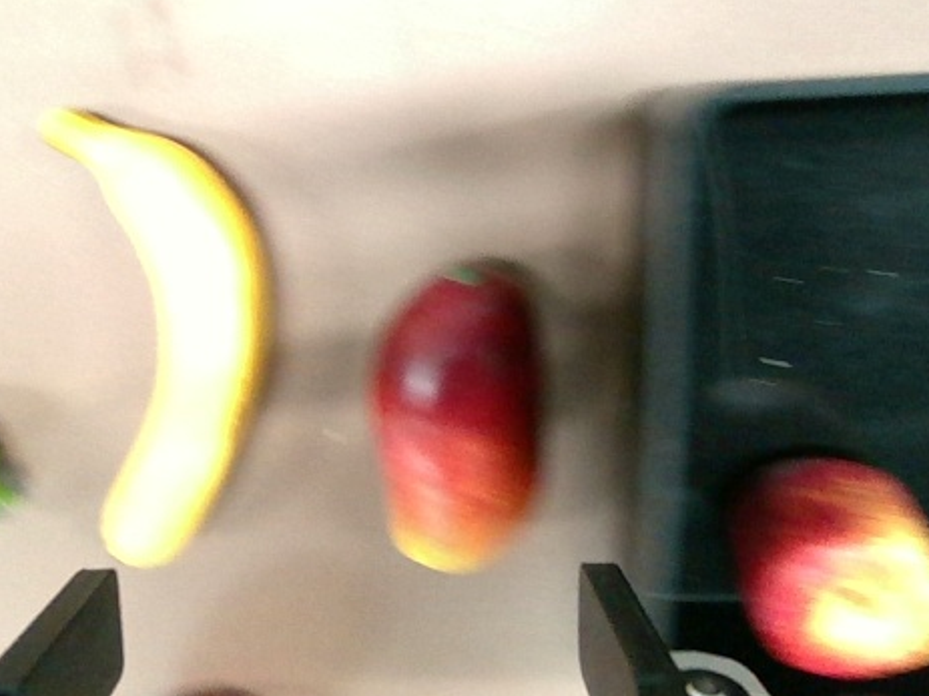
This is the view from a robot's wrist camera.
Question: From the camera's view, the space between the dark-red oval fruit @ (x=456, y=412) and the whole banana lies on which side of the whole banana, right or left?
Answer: Right

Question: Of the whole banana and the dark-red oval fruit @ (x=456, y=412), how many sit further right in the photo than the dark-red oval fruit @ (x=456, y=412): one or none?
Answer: None

